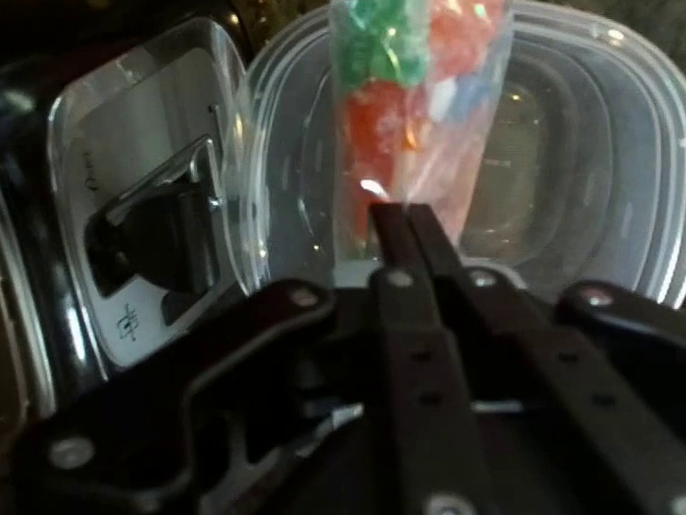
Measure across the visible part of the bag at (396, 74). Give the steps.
True span ~ 4.5 cm
Endpoints: (331, 53), (496, 107)
Apparent span = sqrt((496 - 331)**2 + (107 - 53)**2) = 174 px
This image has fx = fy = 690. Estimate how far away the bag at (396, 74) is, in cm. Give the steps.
Distance = focal length * true span / apparent span = 690 * 4.5 / 174 = 17.8 cm
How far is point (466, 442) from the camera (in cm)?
7.8
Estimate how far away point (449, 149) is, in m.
0.17
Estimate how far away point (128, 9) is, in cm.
26.0
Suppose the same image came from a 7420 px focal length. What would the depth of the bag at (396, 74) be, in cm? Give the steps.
Distance = focal length * true span / apparent span = 7420 * 4.5 / 174 = 191.9 cm
